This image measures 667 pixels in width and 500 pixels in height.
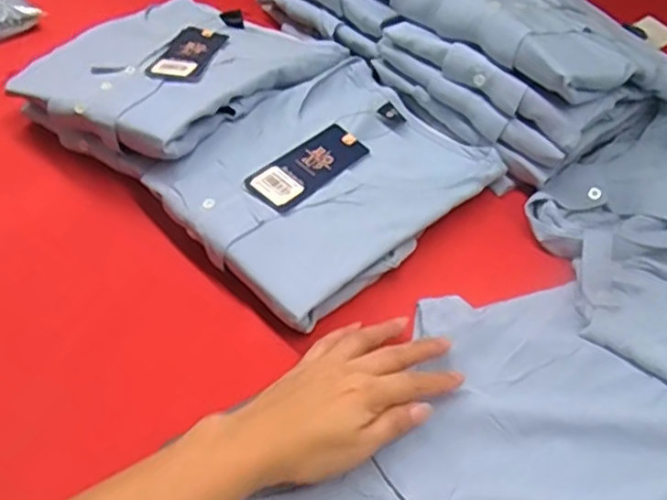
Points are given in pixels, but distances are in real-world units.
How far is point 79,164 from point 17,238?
9.7 cm

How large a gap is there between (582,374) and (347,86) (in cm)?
36.3

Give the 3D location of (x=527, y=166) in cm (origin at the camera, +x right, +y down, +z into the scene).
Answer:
(17.1, -7.4, 60.4)

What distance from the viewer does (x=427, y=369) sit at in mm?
473

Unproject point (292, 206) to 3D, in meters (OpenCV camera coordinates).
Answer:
(-0.033, -0.036, 0.559)

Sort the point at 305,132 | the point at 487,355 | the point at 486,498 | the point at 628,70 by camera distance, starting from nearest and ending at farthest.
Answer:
the point at 486,498
the point at 487,355
the point at 628,70
the point at 305,132

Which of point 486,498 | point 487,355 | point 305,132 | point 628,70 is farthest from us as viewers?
point 305,132

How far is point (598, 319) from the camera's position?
0.512m

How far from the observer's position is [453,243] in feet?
1.923

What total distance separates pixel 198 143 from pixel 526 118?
0.281m

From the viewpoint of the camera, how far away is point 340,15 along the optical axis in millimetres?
731

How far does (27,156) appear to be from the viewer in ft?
2.224

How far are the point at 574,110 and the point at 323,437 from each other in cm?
34.0

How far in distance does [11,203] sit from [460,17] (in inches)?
17.20

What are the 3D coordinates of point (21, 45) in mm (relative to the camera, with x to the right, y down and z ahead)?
(-356, -234, 783)

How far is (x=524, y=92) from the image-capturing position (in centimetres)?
56.9

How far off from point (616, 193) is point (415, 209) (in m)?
0.185

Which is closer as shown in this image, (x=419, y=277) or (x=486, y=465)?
(x=486, y=465)

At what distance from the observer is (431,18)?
0.607 m

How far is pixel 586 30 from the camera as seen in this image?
0.598 meters

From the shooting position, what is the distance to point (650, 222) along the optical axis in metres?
0.570

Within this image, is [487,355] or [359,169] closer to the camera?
[487,355]
